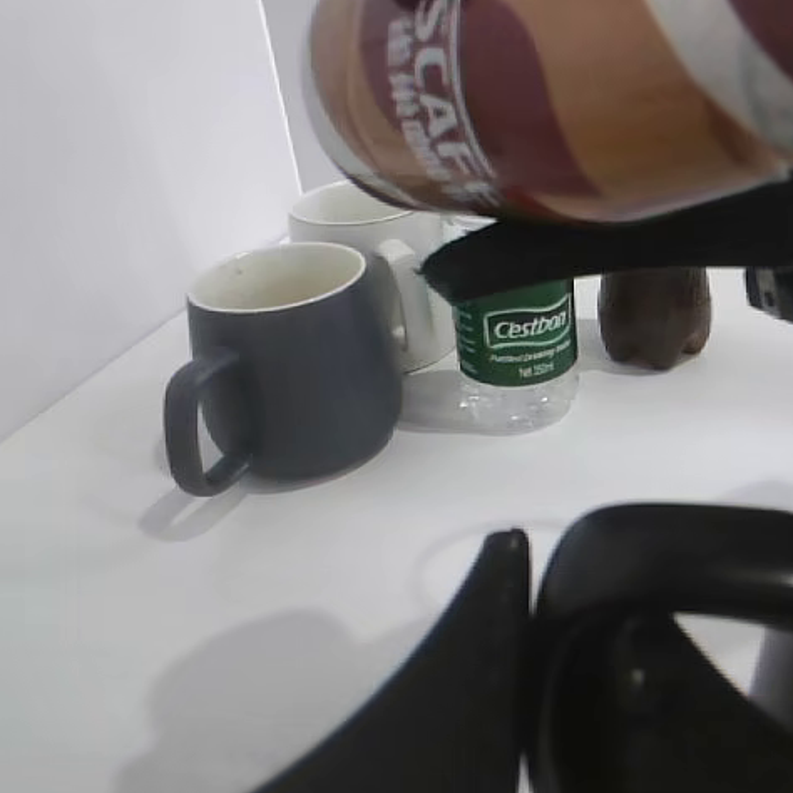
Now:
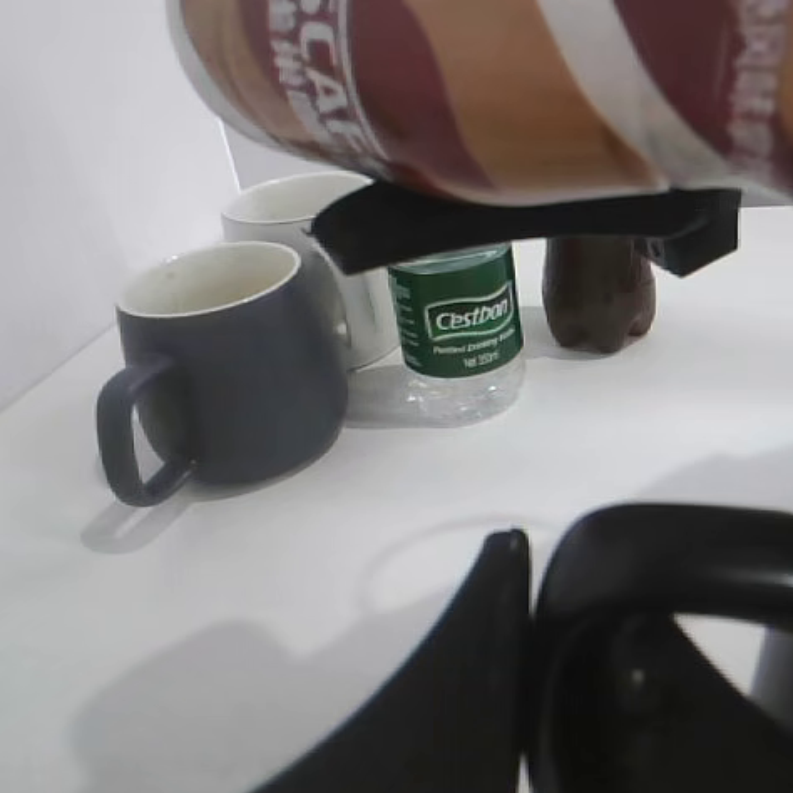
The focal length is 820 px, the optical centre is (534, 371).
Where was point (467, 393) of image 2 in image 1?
[520, 403]
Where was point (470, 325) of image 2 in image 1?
[528, 335]
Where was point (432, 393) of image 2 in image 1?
[484, 401]
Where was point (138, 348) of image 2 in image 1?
[206, 342]
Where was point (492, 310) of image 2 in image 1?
[550, 321]
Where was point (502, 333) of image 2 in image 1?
[559, 345]
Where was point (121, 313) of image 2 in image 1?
[192, 306]
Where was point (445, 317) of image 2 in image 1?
[504, 325]
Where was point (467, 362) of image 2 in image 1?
[523, 371]
